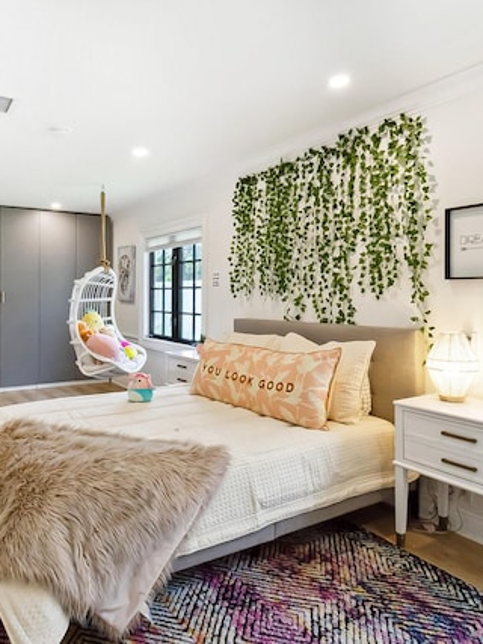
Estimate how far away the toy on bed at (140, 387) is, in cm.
303.9
